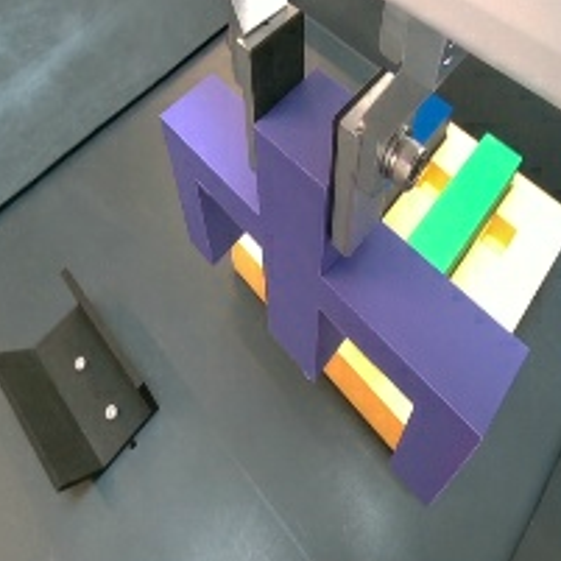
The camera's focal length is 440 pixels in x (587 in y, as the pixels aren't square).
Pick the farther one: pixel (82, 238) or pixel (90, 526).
pixel (82, 238)
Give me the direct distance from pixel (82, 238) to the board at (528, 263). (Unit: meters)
0.443 metres
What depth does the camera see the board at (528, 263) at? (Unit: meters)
0.376 metres
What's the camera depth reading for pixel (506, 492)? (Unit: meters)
0.353 metres
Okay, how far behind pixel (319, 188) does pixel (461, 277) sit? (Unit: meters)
0.243 metres
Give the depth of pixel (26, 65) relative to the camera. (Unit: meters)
0.493 metres
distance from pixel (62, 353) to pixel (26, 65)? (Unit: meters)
0.261 metres
